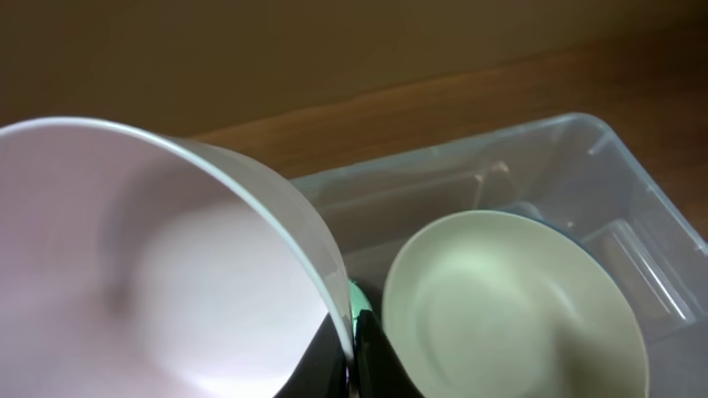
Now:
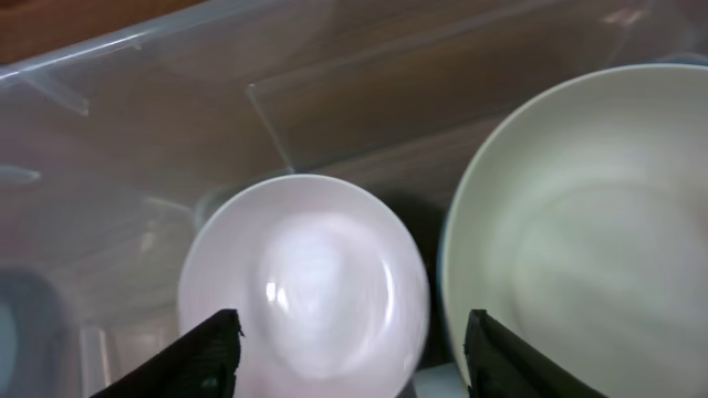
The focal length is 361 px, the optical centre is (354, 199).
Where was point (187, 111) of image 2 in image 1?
hidden
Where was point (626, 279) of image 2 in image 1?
[489, 323]
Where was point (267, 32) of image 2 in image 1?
[304, 193]
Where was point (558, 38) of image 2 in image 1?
[445, 195]
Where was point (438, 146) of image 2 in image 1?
[389, 250]
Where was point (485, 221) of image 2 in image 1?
[410, 288]
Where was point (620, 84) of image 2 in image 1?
[473, 219]
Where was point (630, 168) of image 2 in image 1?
[486, 262]
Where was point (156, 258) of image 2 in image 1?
hidden
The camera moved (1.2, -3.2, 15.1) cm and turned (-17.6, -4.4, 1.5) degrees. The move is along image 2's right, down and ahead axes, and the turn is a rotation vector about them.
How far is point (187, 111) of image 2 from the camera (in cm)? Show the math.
Match in image 1: hidden, so can't triangulate
Depth by eye ≈ 16.0 cm
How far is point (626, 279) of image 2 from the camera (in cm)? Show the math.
Match in image 1: (489, 323)
Lens distortion: small
Without the rotation = (489, 323) rotated by (17.6, 4.4, -1.5) degrees = (515, 206)
Disparity in x = 515 - 626 = -111 px
Pixels from centre = 515 - 354 = 161 px
Depth = (focal length · move right - pixels from centre · move ahead) / disparity = (361 · 1.2 - 161 · 15.1) / (-111) = (433.2 - 2431.1) / (-111) = -1997.9 / (-111) = 18.0 cm
